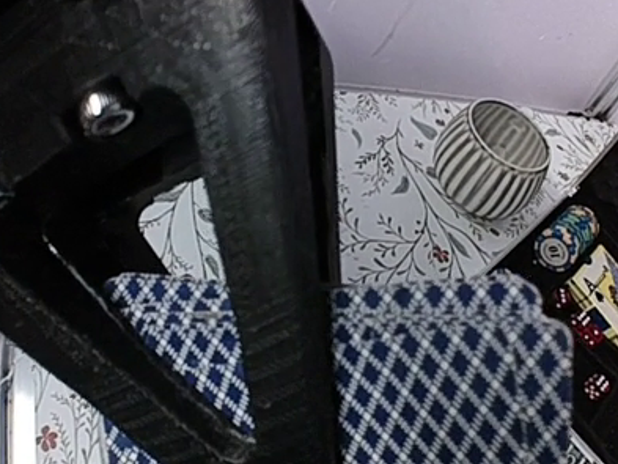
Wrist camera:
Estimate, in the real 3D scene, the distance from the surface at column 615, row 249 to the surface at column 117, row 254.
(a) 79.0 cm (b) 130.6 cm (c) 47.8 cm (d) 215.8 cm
c
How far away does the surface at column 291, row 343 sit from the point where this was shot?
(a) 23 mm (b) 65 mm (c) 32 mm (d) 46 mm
b
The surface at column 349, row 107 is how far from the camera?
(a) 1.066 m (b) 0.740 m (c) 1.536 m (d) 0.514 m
d
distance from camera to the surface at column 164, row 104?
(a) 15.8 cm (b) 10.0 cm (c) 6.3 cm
c
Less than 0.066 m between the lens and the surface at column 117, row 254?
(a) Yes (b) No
b
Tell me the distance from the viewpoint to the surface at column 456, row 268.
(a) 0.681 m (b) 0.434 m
b
